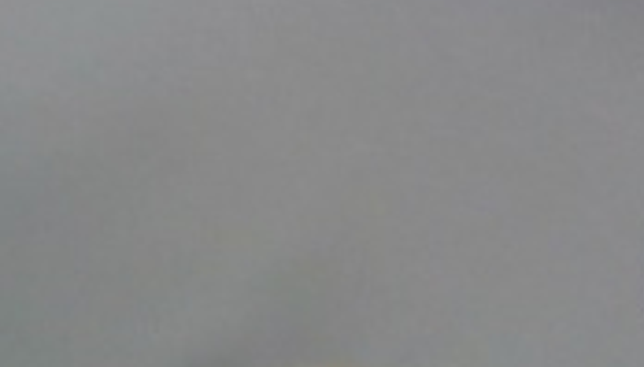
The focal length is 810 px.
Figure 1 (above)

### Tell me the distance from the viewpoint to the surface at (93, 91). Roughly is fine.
About 0.21 meters.

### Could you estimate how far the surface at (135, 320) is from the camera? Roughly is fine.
About 0.16 meters.

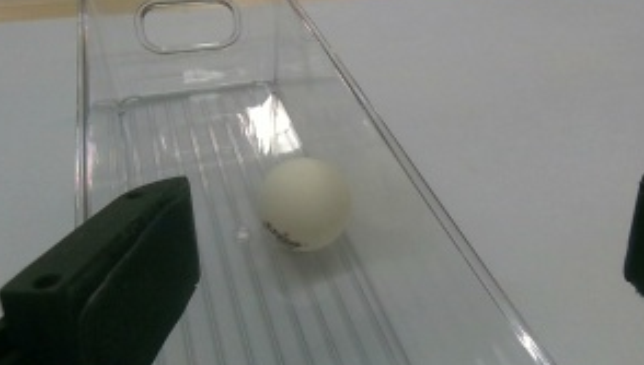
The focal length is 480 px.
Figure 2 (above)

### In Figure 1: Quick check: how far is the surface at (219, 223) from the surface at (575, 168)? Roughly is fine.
About 0.10 meters.

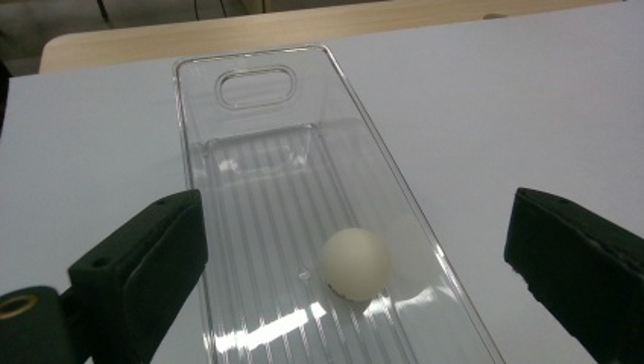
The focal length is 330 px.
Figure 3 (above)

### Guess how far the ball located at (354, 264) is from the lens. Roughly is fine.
About 0.17 meters.

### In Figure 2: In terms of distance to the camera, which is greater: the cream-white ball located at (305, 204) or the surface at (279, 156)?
The surface at (279, 156).

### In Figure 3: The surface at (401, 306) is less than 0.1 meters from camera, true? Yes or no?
No.

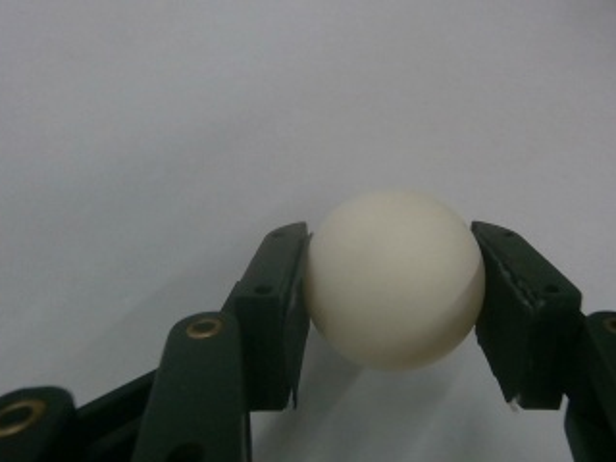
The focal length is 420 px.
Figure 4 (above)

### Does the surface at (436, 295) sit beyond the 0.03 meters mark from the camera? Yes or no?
Yes.

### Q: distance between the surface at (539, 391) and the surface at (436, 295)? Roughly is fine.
About 0.03 meters.

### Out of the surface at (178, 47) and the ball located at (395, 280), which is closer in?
The ball located at (395, 280).

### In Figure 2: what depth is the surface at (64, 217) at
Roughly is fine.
About 0.23 meters.

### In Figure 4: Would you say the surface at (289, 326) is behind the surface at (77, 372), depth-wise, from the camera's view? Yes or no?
No.

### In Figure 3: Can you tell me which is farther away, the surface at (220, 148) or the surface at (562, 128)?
The surface at (562, 128).

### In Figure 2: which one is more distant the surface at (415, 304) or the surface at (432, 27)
The surface at (432, 27).

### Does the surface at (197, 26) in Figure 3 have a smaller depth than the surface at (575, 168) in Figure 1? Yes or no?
No.

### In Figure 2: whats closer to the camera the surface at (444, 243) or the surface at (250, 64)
The surface at (444, 243).

